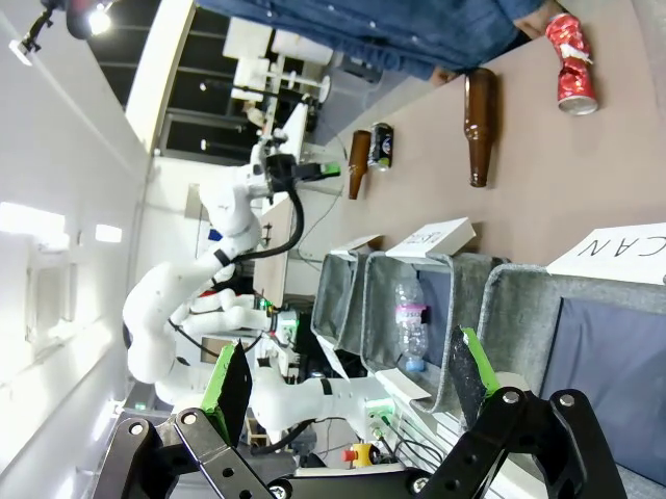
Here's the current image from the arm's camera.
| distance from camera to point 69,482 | 2.5 meters |
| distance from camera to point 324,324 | 1.0 meters |
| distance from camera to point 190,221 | 5.7 meters |
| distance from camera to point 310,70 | 5.4 meters |
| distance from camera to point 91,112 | 2.7 meters |
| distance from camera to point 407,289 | 0.7 meters |
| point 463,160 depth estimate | 0.6 meters |
